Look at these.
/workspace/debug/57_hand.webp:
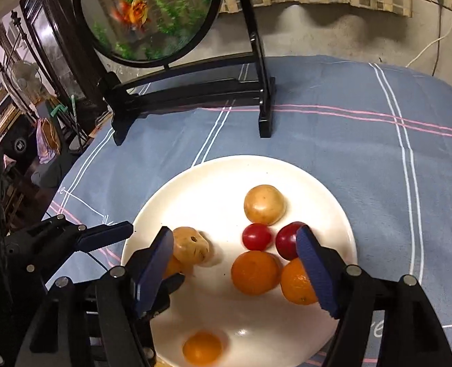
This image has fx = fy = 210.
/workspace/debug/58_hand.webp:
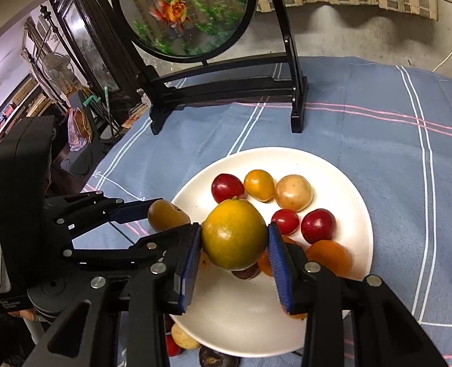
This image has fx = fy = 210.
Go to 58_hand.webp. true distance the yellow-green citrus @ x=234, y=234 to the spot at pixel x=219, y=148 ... 27.2cm
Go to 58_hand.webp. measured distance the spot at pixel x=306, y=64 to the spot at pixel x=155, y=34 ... 35.0cm
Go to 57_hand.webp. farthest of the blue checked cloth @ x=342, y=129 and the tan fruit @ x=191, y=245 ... The blue checked cloth
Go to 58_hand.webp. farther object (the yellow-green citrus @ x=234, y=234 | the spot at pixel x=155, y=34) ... The spot at pixel x=155, y=34
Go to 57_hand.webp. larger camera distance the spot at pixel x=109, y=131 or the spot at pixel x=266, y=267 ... The spot at pixel x=109, y=131
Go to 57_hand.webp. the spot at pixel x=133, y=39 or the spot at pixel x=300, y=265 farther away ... The spot at pixel x=133, y=39
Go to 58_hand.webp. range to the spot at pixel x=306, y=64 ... 42.2cm
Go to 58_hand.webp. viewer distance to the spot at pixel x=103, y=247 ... 33.2cm
